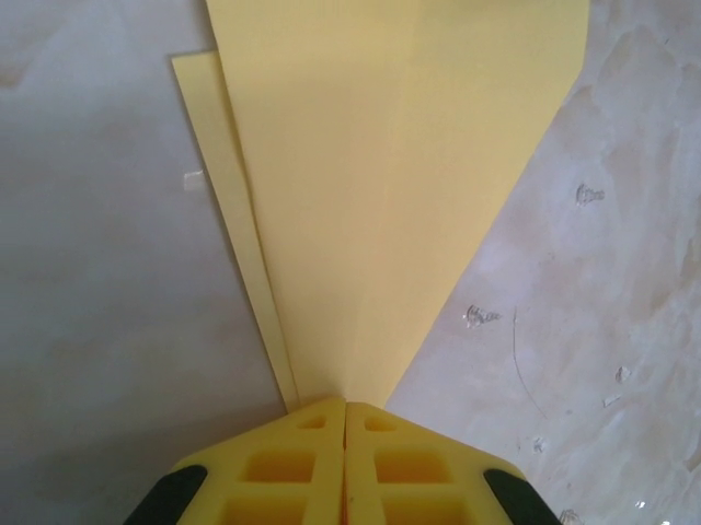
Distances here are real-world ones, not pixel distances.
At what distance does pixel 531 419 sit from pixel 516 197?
68 millimetres

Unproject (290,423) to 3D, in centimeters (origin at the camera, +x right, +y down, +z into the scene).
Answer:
(-1.0, 2.9, 7.9)

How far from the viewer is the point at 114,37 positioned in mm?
64

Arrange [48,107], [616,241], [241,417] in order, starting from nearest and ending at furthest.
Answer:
[48,107] < [241,417] < [616,241]

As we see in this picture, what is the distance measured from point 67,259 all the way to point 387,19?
0.074 meters

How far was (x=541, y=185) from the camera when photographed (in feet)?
0.386

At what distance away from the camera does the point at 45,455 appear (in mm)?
68

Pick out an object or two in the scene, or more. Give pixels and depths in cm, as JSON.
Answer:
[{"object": "paper", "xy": [383, 187], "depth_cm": 9.2}]

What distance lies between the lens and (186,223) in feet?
0.241

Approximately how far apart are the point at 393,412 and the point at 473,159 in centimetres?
6.4

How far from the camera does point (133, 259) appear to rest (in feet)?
0.230

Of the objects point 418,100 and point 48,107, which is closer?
point 48,107

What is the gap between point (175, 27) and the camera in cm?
6.8

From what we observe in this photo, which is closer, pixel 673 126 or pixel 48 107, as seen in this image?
pixel 48 107

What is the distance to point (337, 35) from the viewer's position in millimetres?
82

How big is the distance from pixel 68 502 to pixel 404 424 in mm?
58

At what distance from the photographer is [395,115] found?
9.1cm

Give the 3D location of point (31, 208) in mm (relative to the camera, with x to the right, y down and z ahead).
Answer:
(-46, -8, 62)
